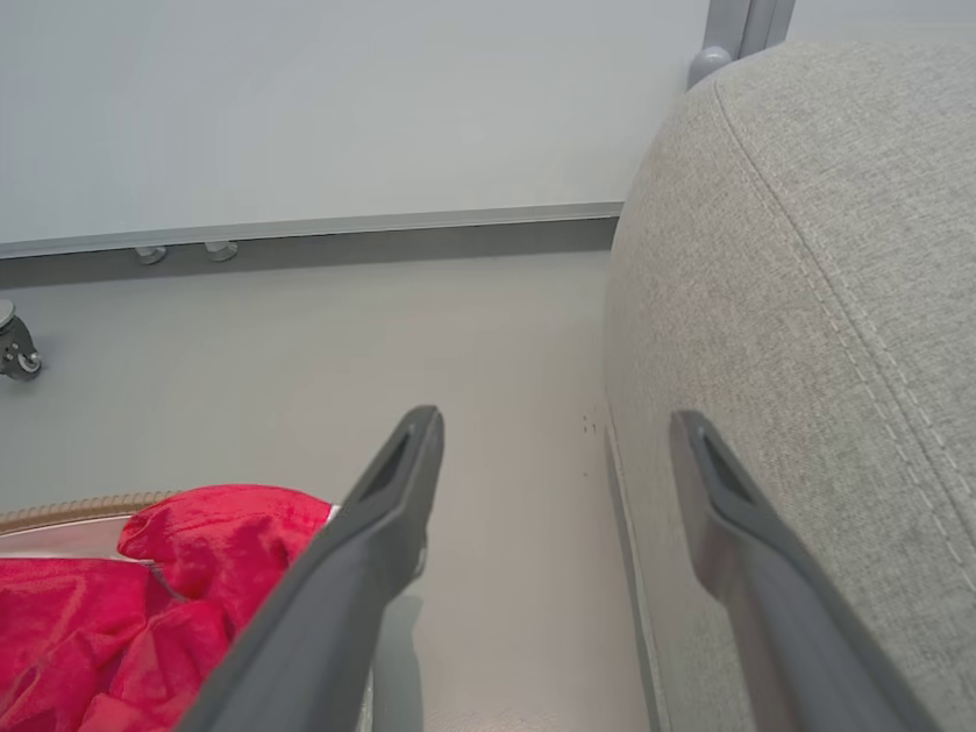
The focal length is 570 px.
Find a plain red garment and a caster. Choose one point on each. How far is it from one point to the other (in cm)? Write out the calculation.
Plain red garment: at (72, 654), depth ≈ 28.4 cm
Caster: at (9, 357), depth ≈ 57.0 cm
Gap across the image ≈ 34.2 cm
Depth gap = 57.0 - 28.4 = 28.6 cm
Total distance = √(gap across the image² + depth gap²) = √(34.2² + 28.6²) = 44.6 cm
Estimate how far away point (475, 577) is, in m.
0.45
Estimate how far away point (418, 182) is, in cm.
60.5
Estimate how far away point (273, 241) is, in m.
0.74
